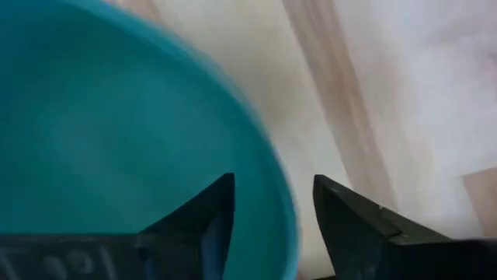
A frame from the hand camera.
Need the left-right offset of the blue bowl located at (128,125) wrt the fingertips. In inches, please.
3.4 inches to the left
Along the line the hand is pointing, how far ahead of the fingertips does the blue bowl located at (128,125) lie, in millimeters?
52 millimeters
